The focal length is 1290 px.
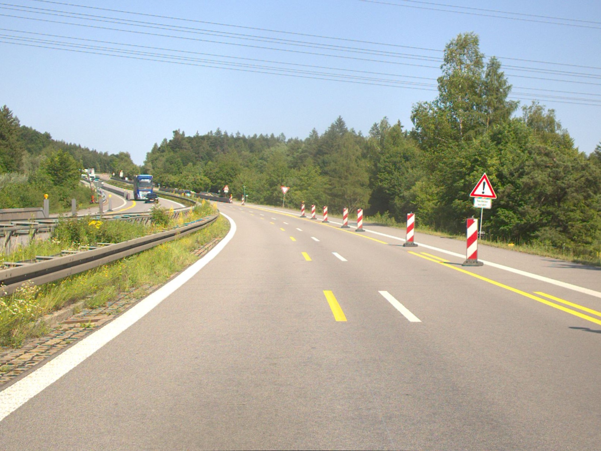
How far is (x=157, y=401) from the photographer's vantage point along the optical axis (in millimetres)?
9682

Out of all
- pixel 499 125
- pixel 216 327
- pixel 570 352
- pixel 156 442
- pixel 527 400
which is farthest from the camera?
pixel 499 125

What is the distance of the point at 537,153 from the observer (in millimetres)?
62588

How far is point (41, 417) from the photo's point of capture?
29.3 ft

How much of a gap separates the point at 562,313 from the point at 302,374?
712 cm

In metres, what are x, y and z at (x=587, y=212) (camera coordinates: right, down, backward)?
(11.90, -0.55, -53.38)

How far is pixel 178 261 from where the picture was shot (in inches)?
1162

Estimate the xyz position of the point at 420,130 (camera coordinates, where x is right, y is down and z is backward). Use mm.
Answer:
(7330, -5777, -78633)

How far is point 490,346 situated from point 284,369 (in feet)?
9.32

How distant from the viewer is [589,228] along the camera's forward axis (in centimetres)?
5375

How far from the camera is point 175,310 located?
17765 millimetres

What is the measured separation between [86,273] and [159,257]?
894 centimetres

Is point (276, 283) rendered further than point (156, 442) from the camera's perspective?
Yes

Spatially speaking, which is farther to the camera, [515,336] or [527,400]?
[515,336]

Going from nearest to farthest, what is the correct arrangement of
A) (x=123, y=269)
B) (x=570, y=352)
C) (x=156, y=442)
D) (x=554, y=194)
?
1. (x=156, y=442)
2. (x=570, y=352)
3. (x=123, y=269)
4. (x=554, y=194)

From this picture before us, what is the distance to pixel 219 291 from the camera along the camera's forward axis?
2128 cm

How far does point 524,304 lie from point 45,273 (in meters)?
7.32

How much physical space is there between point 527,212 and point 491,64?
64.8ft

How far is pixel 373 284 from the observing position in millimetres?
23275

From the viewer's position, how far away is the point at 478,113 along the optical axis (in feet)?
252

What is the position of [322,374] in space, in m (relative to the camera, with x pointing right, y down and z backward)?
(0.19, 1.30, -11.34)

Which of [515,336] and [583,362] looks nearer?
[583,362]

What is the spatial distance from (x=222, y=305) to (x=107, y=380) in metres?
7.72
